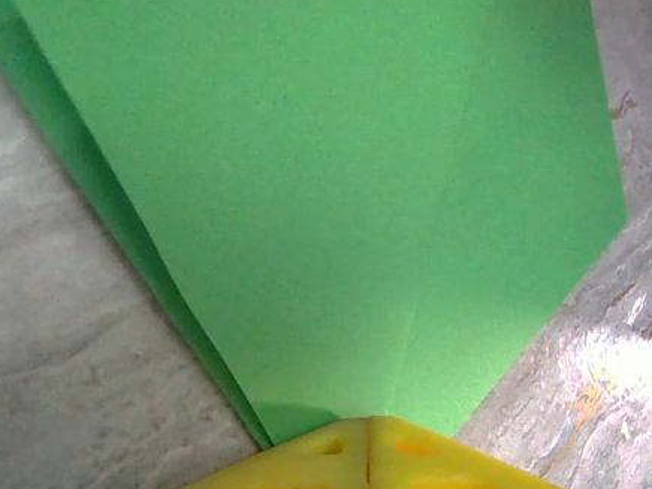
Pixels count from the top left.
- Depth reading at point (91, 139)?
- about 62 mm
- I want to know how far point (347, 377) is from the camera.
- about 90 mm
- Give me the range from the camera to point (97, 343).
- about 66 mm
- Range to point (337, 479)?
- about 71 mm
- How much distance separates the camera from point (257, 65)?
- about 71 mm
